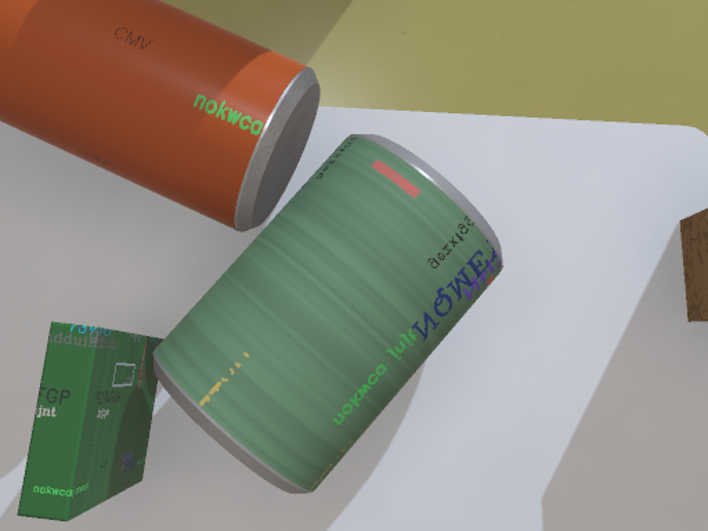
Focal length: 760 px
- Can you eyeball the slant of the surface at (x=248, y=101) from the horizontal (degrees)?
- approximately 7 deg
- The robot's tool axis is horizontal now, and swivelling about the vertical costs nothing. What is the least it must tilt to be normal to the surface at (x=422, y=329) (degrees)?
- approximately 39 deg
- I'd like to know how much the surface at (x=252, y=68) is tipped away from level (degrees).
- approximately 30 deg
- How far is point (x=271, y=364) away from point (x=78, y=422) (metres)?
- approximately 0.06 m
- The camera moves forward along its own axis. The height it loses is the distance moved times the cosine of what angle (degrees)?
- approximately 8 deg
